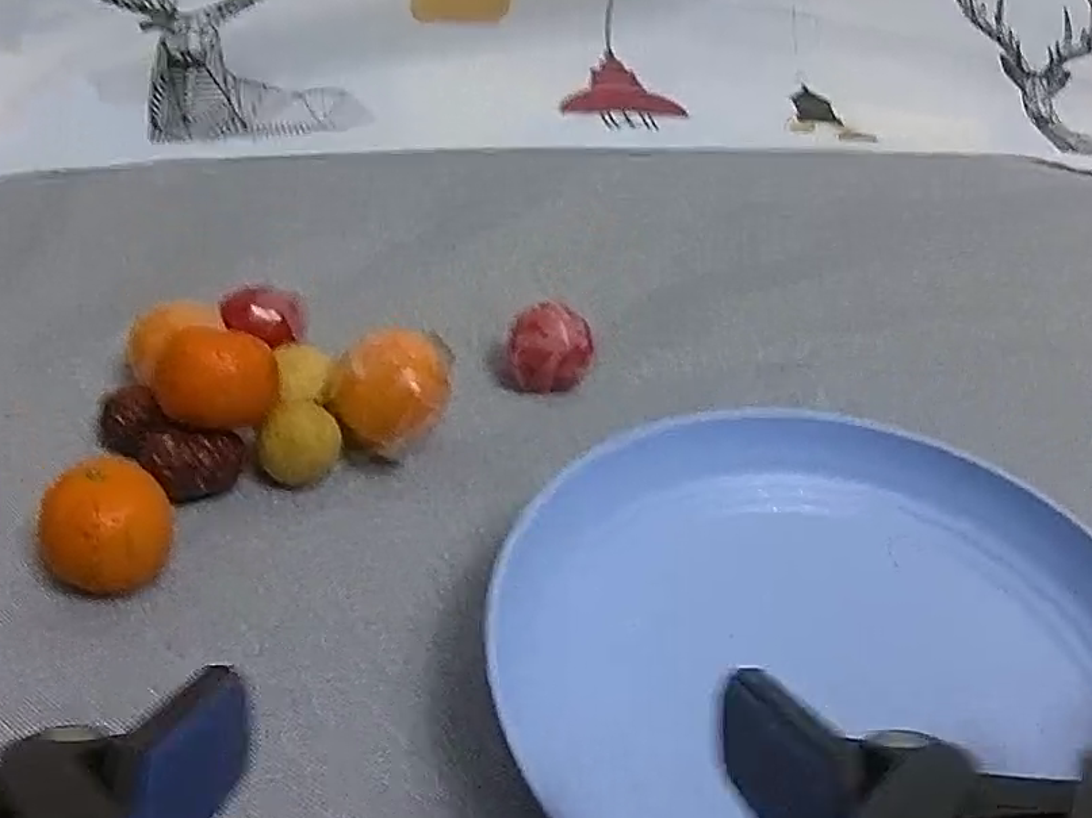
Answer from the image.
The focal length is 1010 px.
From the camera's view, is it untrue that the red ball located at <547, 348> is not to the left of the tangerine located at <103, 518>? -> no
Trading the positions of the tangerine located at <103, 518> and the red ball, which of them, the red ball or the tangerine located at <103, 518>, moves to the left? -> the red ball
